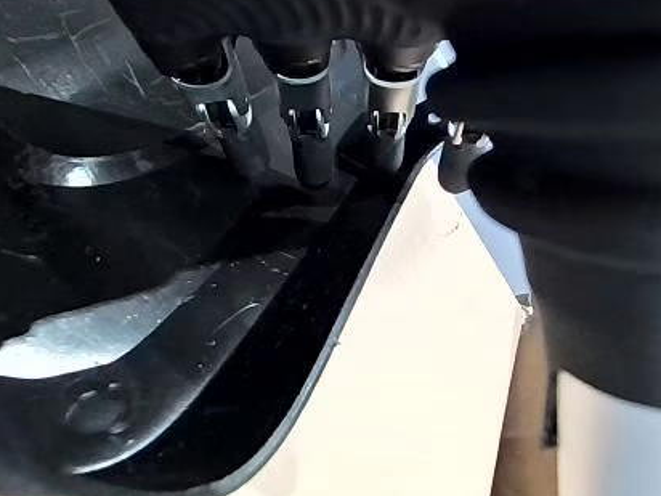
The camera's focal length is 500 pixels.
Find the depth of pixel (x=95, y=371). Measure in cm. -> 9.5 cm
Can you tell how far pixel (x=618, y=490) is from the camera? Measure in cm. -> 6.5 cm
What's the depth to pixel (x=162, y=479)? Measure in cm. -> 8.3 cm
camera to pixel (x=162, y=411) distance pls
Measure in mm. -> 96 mm
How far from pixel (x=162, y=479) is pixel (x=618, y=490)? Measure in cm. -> 7.0 cm
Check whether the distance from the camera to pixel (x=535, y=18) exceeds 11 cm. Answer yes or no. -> no
